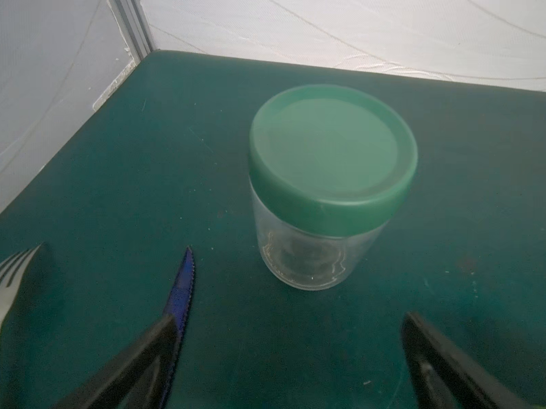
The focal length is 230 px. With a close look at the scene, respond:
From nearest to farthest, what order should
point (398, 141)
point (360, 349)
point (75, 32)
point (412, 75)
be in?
point (398, 141), point (360, 349), point (75, 32), point (412, 75)

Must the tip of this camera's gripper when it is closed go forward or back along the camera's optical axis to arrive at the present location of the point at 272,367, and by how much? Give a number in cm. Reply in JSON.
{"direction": "forward", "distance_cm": 5.1}

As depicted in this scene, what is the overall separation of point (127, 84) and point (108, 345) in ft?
1.072

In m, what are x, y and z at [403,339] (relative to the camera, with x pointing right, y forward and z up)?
(0.055, 0.094, -0.054)

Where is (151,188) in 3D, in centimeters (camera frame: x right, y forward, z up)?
(-11.5, 22.9, 1.4)

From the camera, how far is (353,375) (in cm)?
14.2

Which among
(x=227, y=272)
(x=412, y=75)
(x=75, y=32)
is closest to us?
(x=227, y=272)

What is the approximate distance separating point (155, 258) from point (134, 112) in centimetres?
20.7

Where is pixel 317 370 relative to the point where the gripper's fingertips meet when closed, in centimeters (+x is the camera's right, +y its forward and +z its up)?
(2.1, 4.9, -5.0)

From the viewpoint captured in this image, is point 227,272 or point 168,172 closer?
point 227,272

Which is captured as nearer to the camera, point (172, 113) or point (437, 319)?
point (437, 319)

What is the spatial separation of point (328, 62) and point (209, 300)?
1.185 ft

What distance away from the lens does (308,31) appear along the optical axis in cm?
32.7

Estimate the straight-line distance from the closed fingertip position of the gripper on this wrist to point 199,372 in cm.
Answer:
8.9

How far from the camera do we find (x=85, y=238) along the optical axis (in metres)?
0.201

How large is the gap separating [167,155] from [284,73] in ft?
0.703

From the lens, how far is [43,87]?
0.938 feet

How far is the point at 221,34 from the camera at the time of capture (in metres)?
0.354

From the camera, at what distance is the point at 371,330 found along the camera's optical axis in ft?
0.508

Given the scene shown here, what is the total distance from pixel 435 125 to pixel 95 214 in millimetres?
385

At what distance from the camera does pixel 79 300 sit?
0.174m

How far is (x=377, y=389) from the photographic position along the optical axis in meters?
0.138

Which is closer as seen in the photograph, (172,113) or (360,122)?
(360,122)

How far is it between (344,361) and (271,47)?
38.7 cm

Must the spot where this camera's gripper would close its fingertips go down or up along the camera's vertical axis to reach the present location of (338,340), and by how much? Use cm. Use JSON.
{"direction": "down", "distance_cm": 3.7}

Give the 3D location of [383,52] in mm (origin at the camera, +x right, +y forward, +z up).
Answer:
(169, 332, 216)

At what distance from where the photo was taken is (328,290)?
0.554ft
